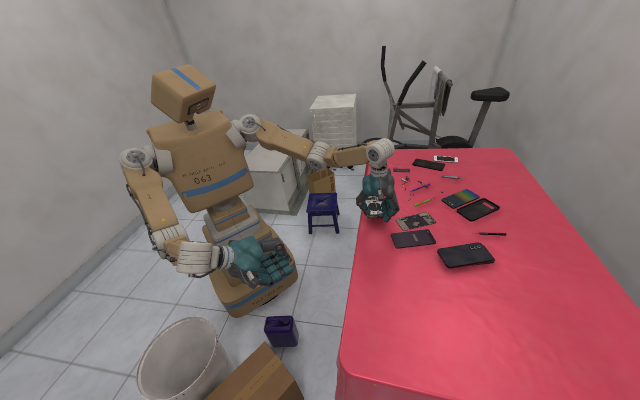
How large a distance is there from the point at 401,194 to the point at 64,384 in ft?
6.69

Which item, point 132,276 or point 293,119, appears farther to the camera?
point 293,119

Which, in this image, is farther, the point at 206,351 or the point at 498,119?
the point at 498,119

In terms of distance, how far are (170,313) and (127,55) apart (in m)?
2.22

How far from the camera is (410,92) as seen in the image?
2.60 meters

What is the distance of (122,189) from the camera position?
6.951 feet

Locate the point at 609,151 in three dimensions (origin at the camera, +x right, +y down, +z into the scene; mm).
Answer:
(1447, -242, 1202)

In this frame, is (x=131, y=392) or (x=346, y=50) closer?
(x=131, y=392)

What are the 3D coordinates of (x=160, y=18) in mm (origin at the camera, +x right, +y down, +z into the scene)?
(-1621, -1845, 2445)

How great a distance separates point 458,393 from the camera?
55.9cm

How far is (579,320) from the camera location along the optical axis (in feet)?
2.14

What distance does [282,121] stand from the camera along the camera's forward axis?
3.07m

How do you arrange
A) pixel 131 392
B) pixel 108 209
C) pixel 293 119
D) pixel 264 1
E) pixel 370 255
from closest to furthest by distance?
pixel 370 255, pixel 131 392, pixel 108 209, pixel 264 1, pixel 293 119

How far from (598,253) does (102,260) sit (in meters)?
3.31

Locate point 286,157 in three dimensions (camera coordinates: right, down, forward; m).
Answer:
(-0.291, -0.369, 2.091)

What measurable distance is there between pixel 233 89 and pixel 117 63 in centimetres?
111.9

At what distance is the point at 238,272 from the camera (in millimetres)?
631

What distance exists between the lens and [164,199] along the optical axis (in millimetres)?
879

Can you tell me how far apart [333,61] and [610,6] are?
1.94 m

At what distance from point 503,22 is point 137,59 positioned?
3320mm

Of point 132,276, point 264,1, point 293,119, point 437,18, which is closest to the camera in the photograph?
point 132,276

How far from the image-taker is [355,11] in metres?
2.26

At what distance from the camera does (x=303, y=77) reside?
2.70 m
